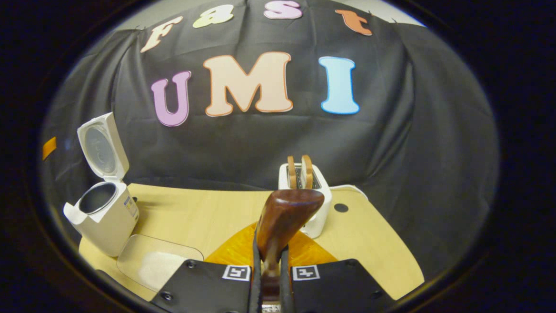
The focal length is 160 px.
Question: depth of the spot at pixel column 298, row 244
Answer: 98 millimetres.

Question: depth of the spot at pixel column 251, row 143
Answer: 652 millimetres.

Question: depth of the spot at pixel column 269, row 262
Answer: 85 millimetres.

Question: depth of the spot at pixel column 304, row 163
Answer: 425 millimetres.

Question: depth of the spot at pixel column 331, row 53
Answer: 513 millimetres.

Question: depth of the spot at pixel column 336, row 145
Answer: 627 millimetres.

